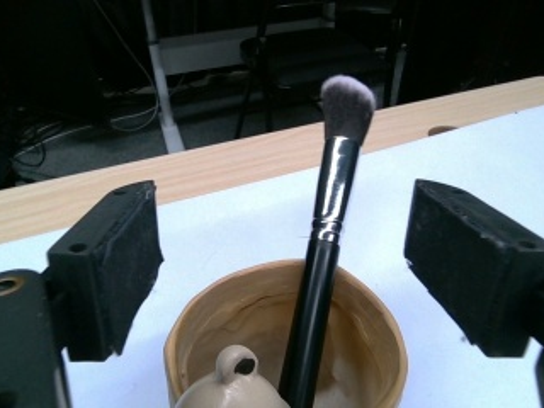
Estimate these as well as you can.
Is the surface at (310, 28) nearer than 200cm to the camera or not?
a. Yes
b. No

a

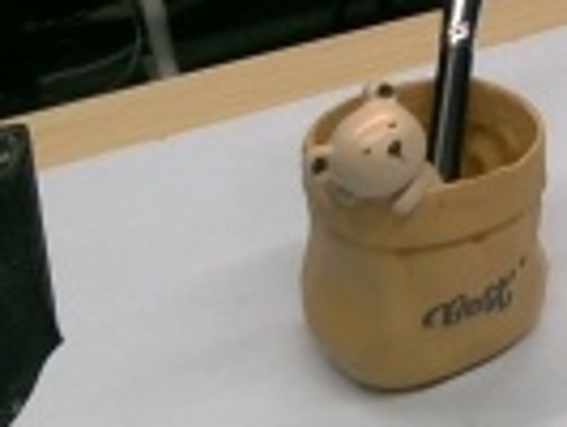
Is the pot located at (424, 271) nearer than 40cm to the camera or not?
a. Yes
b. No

a

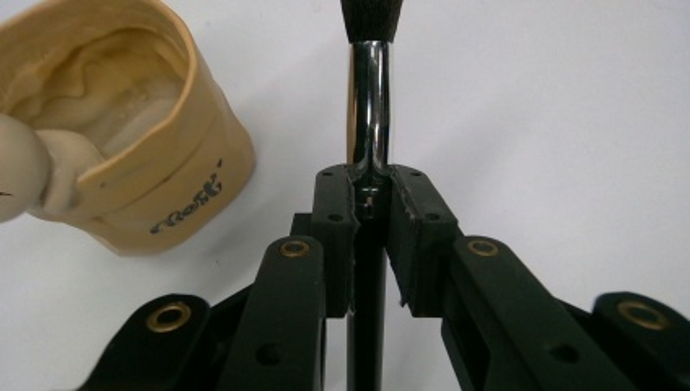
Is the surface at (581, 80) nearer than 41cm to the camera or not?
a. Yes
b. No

a

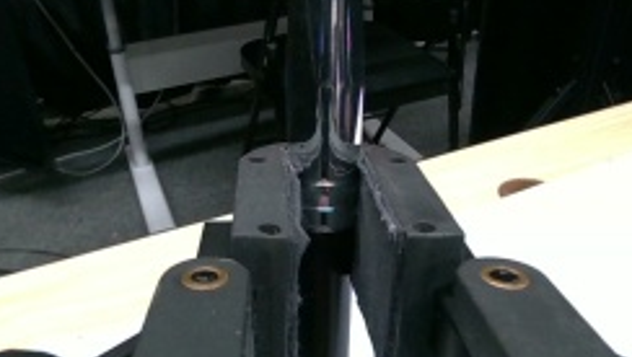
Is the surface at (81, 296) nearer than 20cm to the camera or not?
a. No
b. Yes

a

